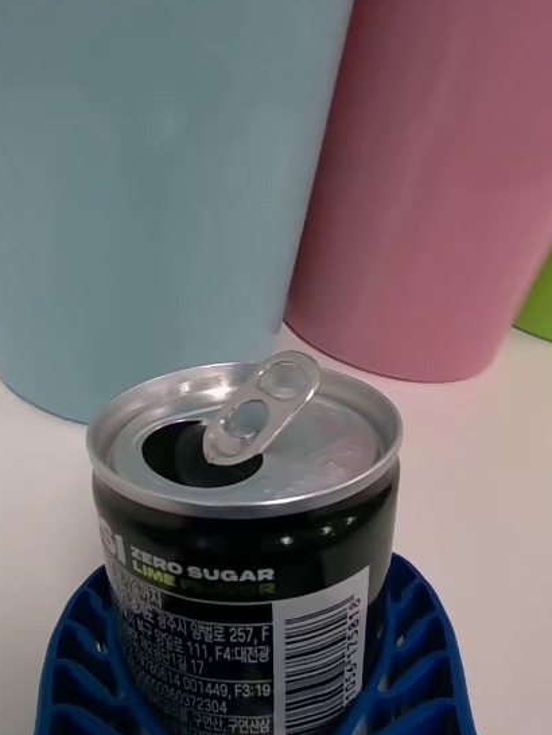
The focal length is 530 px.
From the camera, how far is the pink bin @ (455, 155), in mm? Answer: 239 mm
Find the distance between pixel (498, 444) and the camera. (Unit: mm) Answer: 276 mm
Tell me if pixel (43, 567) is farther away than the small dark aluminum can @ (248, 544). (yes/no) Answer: yes
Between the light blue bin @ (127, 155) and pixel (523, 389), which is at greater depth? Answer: pixel (523, 389)
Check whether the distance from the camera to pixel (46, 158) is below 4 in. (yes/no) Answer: no
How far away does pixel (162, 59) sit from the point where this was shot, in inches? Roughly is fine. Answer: 6 in
